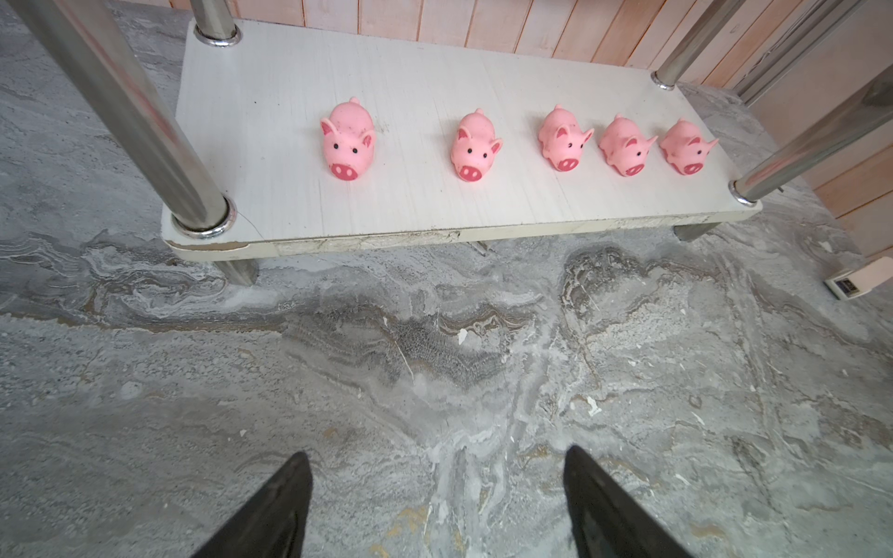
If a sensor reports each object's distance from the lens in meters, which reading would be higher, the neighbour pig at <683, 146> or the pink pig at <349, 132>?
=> The neighbour pig.
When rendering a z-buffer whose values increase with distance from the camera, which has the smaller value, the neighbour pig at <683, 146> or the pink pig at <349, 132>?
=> The pink pig.
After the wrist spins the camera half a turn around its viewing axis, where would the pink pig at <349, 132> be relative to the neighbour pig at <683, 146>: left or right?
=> Right.
